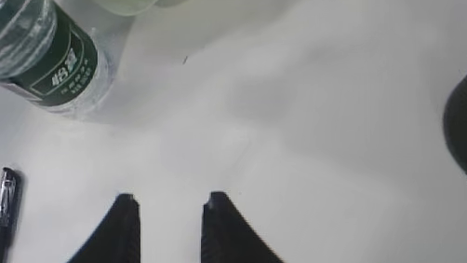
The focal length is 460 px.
Looking through the gripper camera, what's the vertical distance between the gripper's aim line and the pen? Use cm. Answer in a sentence. Answer: Shift 12.8 cm down to line up.
You're trying to reach the pen. Move left or right? Answer in a sentence. Answer: The answer is left.
Along the gripper's forward direction, how far do the fingertips have left to the pen? Use cm. Answer in a sentence. Answer: I'd say 14.4 cm.
